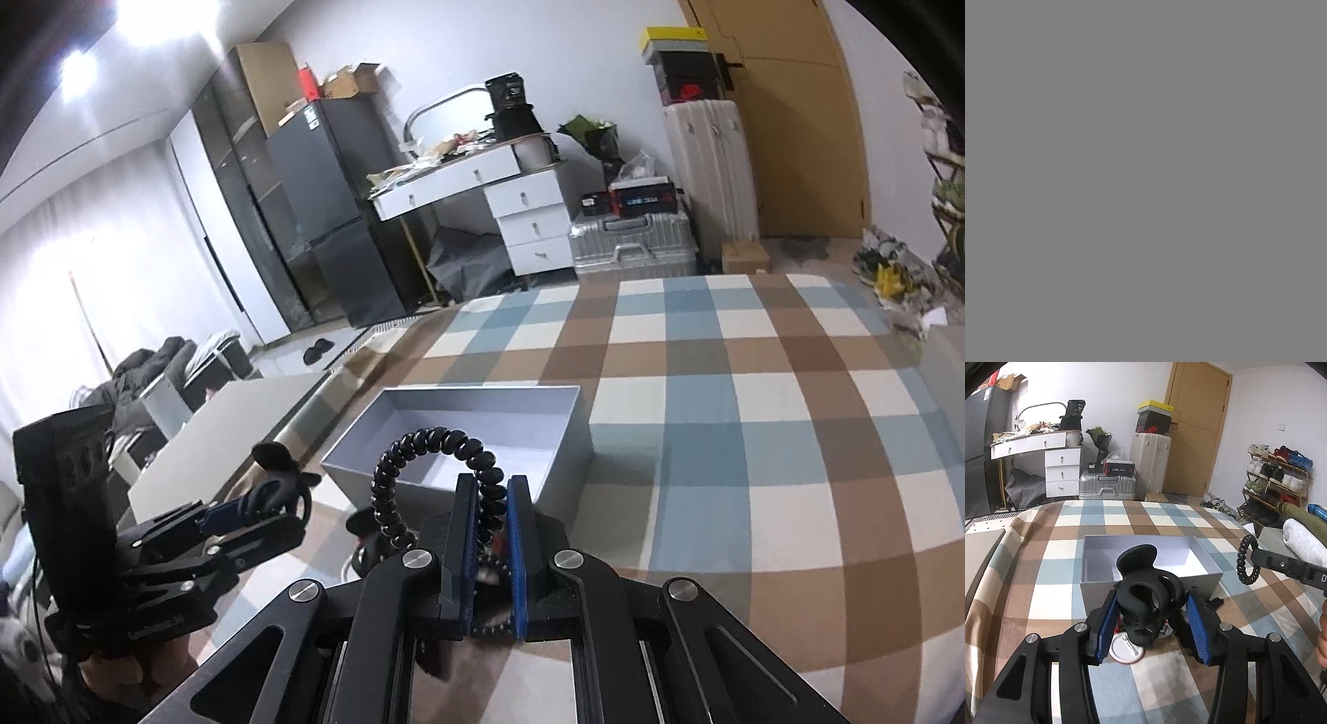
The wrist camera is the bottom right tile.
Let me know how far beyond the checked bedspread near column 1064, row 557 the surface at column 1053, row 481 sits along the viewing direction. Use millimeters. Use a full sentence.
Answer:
The distance from the camera to the surface at column 1053, row 481 exceeds that to the checked bedspread near column 1064, row 557 by 1080 mm.
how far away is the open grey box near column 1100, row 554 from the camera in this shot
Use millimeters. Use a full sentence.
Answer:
Seen from the camera, the open grey box near column 1100, row 554 lies at a depth of 258 mm.
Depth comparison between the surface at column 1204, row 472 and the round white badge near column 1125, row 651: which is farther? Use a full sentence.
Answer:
As for the surface at column 1204, row 472 and the round white badge near column 1125, row 651, the farther away is the surface at column 1204, row 472.
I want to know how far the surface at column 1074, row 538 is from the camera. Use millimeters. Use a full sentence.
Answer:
The distance from the camera to the surface at column 1074, row 538 comes out to 343 mm.
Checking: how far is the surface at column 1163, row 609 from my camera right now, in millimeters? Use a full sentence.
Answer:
In camera coordinates, the surface at column 1163, row 609 has a depth of 94 mm.
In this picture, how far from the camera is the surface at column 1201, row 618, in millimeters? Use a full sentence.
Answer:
The camera depth at the surface at column 1201, row 618 is 81 mm.
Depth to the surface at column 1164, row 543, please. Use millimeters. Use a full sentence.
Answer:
By my estimate, the surface at column 1164, row 543 is 281 mm from the camera.
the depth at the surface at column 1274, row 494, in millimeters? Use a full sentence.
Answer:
The photo places the surface at column 1274, row 494 at a depth of 1212 mm.
